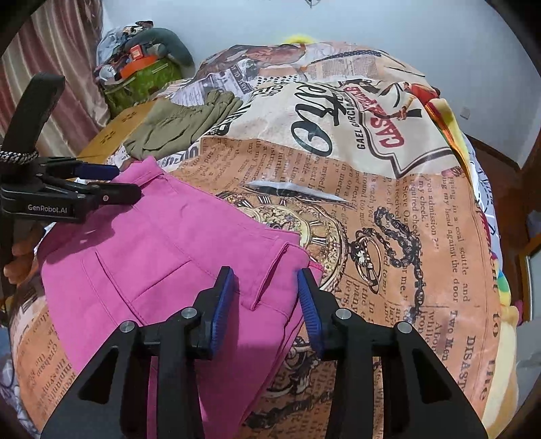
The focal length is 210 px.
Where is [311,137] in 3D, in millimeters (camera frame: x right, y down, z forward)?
(61, -110, 246)

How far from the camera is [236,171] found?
9.92 inches

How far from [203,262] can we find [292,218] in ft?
0.287

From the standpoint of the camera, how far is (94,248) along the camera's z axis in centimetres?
12.8

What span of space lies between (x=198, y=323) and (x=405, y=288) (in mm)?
178

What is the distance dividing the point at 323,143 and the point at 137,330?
26.1cm

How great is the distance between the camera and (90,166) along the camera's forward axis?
167mm

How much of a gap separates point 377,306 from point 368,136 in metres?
0.231

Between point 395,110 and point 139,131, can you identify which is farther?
point 139,131

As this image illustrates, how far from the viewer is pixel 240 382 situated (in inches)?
3.35

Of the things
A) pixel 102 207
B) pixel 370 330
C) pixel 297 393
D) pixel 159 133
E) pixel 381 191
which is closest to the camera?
pixel 370 330

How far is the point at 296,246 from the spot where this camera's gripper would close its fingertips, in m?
0.030

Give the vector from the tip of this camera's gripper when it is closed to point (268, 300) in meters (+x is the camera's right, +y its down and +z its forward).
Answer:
(0.002, 0.008, -0.014)

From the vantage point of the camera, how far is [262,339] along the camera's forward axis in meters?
0.102

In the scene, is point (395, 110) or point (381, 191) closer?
point (381, 191)

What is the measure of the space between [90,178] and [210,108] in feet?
0.878

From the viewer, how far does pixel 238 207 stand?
0.189 metres

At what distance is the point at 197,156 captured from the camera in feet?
0.878

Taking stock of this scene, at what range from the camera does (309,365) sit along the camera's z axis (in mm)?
102

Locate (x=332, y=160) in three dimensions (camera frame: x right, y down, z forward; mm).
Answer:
(83, -77, 238)

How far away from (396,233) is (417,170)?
0.085 metres

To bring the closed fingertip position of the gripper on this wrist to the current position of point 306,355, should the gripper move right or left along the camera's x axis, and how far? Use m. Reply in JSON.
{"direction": "right", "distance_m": 0.024}

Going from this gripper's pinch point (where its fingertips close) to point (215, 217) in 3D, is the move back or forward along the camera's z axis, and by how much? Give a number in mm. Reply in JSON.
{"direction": "forward", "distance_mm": 26}

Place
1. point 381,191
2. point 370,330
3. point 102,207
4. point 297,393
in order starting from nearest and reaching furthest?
point 370,330
point 297,393
point 102,207
point 381,191

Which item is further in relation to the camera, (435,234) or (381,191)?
(381,191)

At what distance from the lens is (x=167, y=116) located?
0.433 meters

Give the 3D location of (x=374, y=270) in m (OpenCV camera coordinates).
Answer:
(0.099, 0.042, 0.165)
